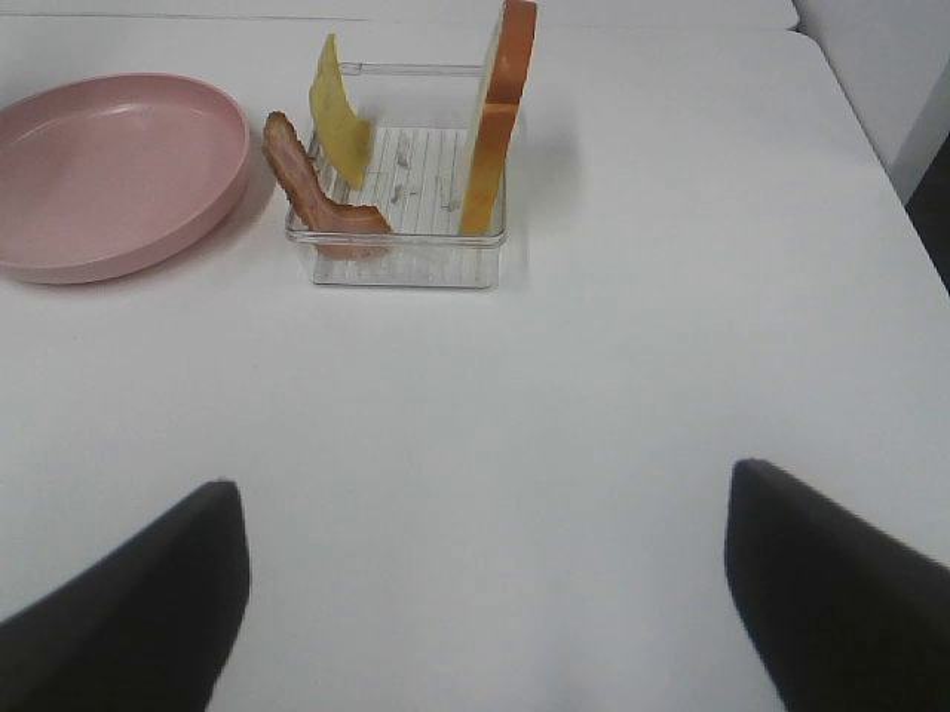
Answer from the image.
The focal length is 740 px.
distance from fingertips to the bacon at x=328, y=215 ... 36.5 centimetres
